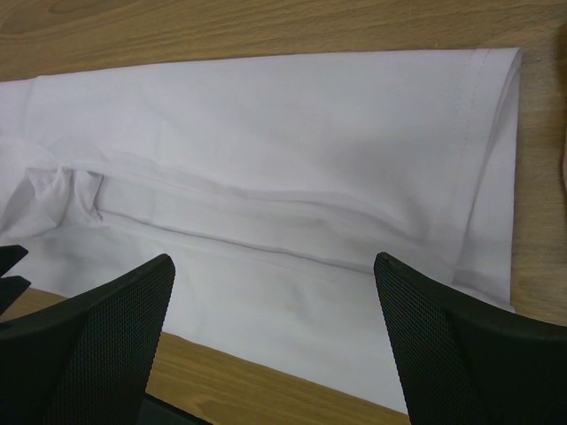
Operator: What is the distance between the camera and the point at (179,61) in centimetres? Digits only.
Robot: 26.8
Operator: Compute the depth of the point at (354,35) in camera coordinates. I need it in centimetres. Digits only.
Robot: 20.3
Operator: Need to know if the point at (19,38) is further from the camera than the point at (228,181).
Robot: yes
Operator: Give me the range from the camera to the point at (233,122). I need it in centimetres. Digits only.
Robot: 25.4
